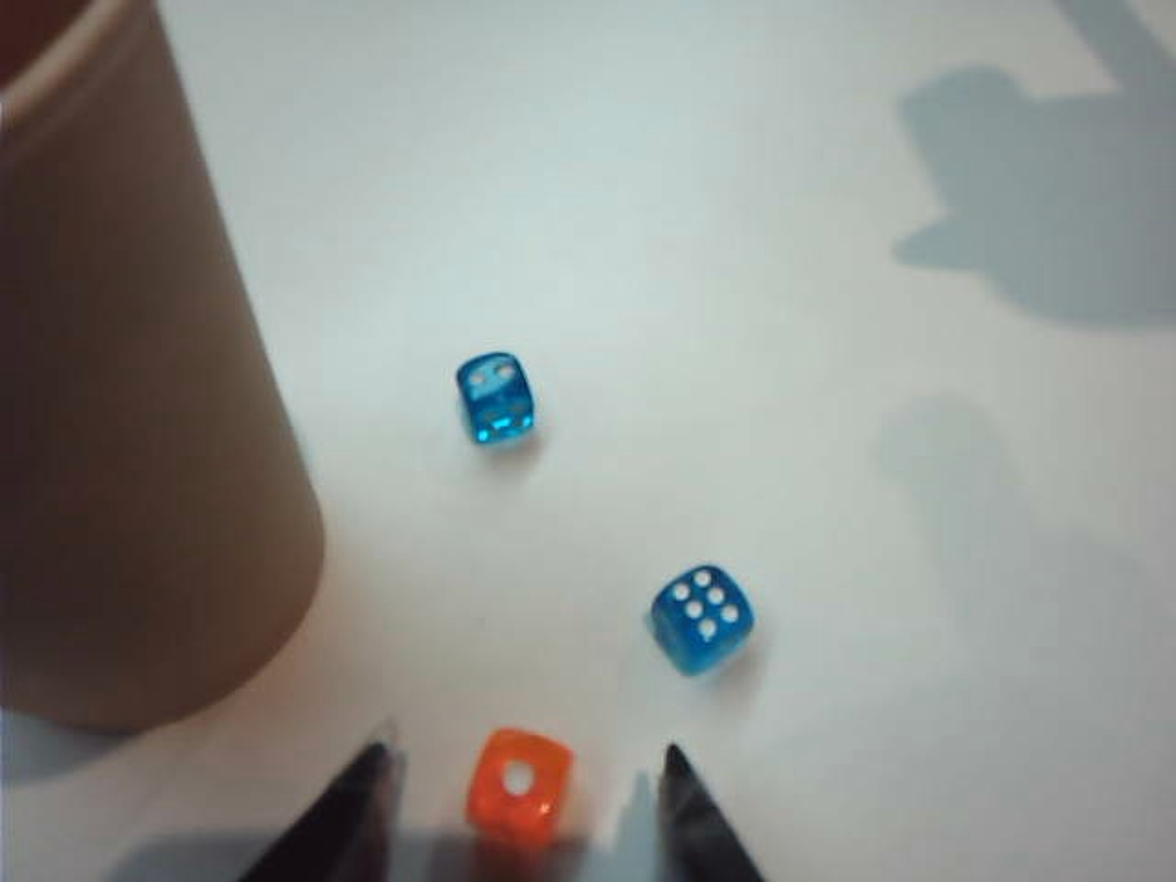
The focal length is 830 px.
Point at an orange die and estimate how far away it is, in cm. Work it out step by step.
Pixel: (524, 767)
Edges: (503, 840), (533, 733)
Apparent size = √((533 − 503)² + (840 − 733)²) = 111 px
Physical size ≈ 1.5 cm
Distance from the camera = focal length × physical size ÷ apparent size = 830 × 1.5 ÷ 111 = 11.2 cm
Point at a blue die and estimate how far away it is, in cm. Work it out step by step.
Pixel: (704, 620)
Edges: (661, 646), (739, 590)
Apparent size = √((739 − 661)² + (646 − 590)²) = 96 px
Physical size ≈ 1.4 cm
Distance from the camera = focal length × physical size ÷ apparent size = 830 × 1.4 ÷ 96 = 12.1 cm
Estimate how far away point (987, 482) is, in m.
0.147
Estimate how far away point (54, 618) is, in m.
0.087
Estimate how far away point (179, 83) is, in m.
0.076
